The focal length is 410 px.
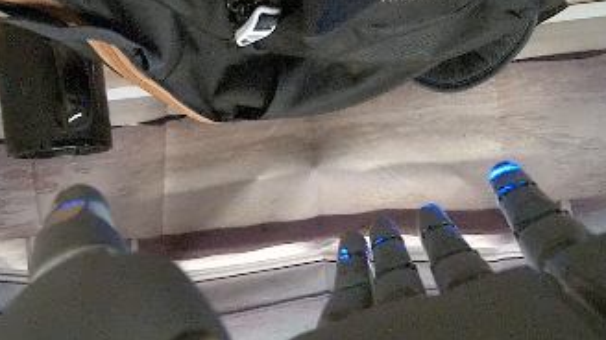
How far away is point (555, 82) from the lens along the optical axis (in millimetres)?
531

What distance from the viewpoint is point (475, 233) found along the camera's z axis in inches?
21.08

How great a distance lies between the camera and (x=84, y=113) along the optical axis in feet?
1.135

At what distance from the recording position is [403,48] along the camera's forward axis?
1.082 feet

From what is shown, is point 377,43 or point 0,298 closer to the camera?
point 377,43

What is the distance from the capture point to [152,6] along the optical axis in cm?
24.8

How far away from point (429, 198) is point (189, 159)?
0.342m

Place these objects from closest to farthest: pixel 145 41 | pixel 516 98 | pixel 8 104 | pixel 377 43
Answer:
pixel 145 41 < pixel 377 43 < pixel 8 104 < pixel 516 98

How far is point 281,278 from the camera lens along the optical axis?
584 mm

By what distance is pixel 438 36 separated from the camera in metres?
0.314

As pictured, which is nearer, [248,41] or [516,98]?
[248,41]

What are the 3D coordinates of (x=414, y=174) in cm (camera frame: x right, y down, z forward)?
(14.4, 0.7, 53.8)

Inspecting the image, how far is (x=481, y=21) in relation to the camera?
0.298 meters

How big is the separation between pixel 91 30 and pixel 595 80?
570mm

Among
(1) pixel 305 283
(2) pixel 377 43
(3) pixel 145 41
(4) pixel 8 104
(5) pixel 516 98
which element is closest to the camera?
(3) pixel 145 41

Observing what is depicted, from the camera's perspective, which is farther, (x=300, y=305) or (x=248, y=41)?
(x=300, y=305)

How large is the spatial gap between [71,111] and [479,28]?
1.076 ft

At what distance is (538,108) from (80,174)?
26.38 inches

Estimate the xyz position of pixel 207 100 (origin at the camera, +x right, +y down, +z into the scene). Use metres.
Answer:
(-0.083, -0.054, 0.354)

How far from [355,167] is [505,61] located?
20.2 cm

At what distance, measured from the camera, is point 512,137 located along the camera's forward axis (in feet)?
1.749

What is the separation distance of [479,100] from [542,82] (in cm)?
7.8

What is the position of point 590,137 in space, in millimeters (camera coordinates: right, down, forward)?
(361, -36, 531)
